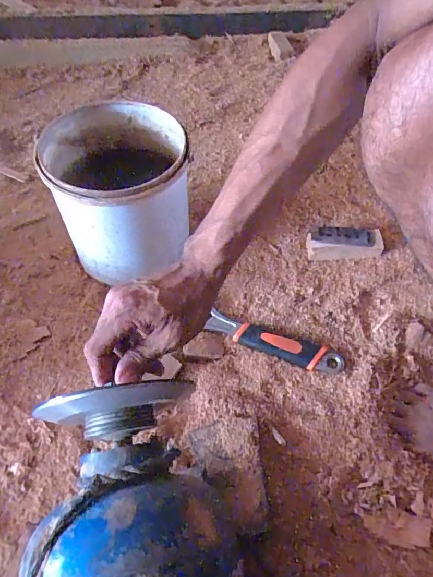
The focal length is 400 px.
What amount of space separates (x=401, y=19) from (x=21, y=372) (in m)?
0.52

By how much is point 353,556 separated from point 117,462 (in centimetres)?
27.3

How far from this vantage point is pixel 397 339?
528 millimetres

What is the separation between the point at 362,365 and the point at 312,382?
0.228 feet

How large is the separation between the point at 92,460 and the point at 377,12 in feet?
1.24

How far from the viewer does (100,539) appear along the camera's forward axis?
224mm

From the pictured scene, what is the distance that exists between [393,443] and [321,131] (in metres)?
0.34

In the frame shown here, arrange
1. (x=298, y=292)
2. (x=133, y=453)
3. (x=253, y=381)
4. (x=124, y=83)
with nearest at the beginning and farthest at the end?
(x=133, y=453) < (x=253, y=381) < (x=298, y=292) < (x=124, y=83)

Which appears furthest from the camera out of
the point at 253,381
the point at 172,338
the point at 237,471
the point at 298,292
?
the point at 298,292

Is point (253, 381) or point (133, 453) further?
point (253, 381)

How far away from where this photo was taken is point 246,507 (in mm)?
398

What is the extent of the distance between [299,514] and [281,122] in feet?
1.24

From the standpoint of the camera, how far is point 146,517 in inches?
9.29

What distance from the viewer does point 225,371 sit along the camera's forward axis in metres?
0.50

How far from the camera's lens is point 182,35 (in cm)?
100.5

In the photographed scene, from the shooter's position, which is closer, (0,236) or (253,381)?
(253,381)

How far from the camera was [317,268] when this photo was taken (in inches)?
23.81

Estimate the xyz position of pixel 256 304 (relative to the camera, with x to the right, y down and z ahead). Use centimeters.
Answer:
(5.6, 2.2, 56.1)

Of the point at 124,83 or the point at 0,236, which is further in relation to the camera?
the point at 124,83

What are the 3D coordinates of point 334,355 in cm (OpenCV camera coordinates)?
(15.2, 8.6, 51.1)

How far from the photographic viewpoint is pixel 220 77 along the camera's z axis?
957 millimetres

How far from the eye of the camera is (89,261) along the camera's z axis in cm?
54.6

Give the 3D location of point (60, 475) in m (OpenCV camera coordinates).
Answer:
(-0.169, 0.203, 0.431)
